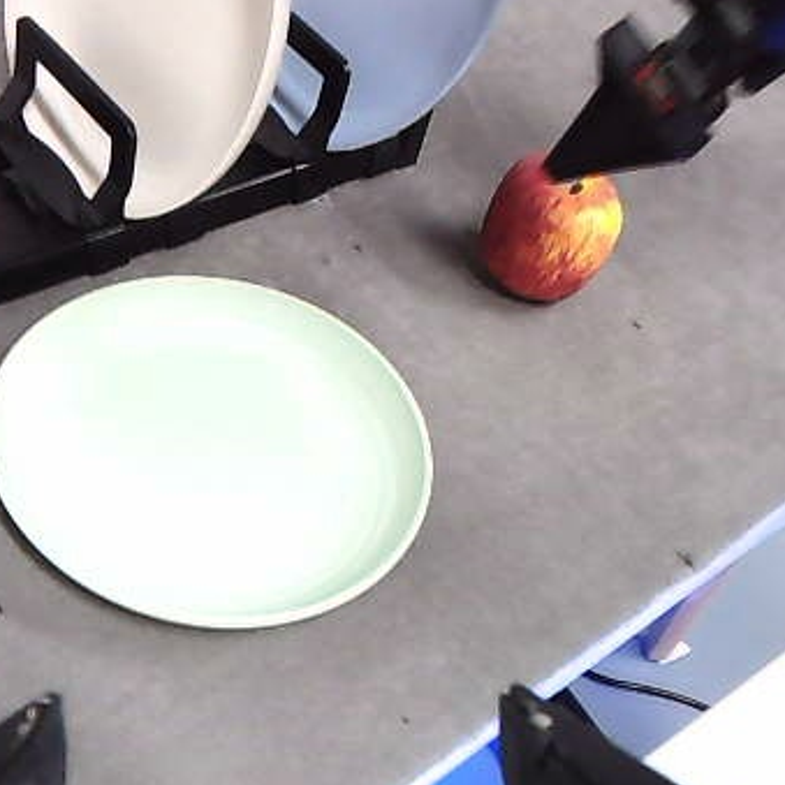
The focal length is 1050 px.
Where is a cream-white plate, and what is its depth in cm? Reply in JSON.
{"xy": [207, 448], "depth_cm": 49.0}
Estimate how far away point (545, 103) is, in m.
0.723
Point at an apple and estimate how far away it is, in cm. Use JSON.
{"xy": [547, 239], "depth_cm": 56.2}
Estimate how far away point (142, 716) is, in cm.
41.3
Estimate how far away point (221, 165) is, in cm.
49.9
